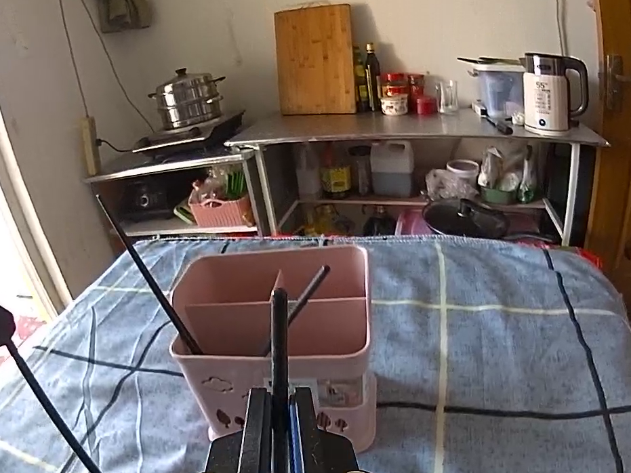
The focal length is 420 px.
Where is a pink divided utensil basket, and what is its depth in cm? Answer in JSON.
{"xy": [339, 360], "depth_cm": 27.3}
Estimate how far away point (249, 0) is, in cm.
137.3
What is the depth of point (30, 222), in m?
1.37
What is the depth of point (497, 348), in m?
0.38
